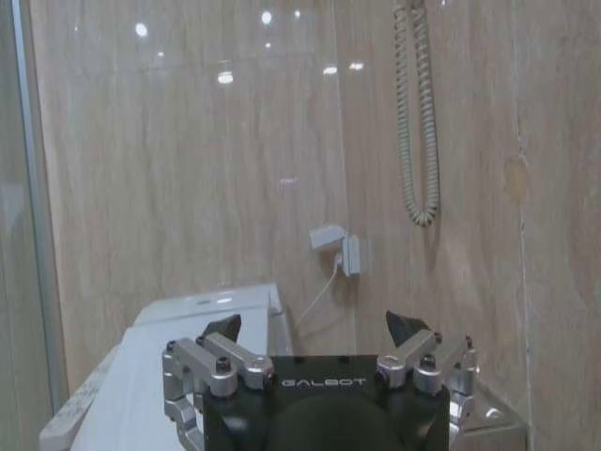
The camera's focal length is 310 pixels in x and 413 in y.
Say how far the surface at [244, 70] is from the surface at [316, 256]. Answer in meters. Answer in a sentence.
The actual distance between the surface at [244, 70] and the surface at [316, 256] is close to 0.553 m.
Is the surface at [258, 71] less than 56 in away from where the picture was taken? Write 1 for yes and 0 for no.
1
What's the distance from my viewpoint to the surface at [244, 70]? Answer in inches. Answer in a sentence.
From where the picture was taken, the surface at [244, 70] is about 42.2 in away.
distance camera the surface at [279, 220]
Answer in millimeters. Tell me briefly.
The depth of the surface at [279, 220] is 1045 mm.
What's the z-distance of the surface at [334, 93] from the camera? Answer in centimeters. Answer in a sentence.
The range from the camera to the surface at [334, 93] is 106.3 cm.
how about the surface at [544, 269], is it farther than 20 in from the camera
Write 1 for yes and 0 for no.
0
